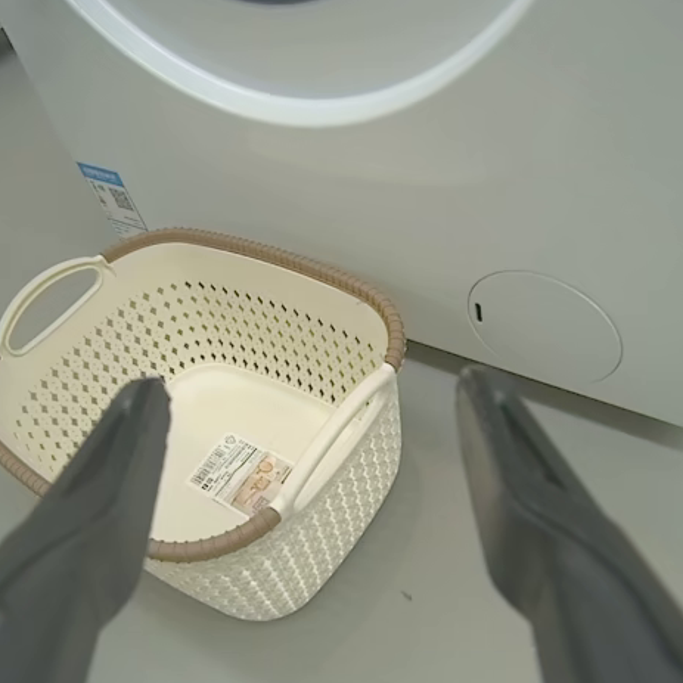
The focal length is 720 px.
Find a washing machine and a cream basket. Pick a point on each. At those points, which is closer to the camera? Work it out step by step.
Washing machine: pixel (555, 67), depth ≈ 37.3 cm
Cream basket: pixel (341, 481), depth ≈ 45.2 cm
Compare the depths: 37.3 < 45.2
Closer to the camera: washing machine
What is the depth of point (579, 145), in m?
0.397
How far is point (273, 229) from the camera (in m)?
0.626
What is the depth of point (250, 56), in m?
0.523
